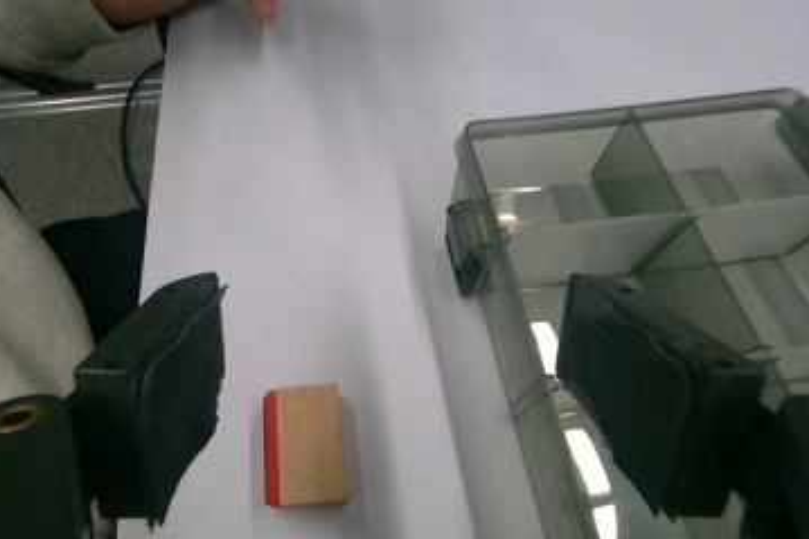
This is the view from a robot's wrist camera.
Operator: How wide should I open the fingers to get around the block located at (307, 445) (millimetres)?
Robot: 25
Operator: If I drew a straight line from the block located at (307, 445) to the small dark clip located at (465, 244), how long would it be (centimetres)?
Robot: 8.4
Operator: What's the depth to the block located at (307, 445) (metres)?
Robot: 0.151
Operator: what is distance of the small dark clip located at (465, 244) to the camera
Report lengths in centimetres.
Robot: 16.8
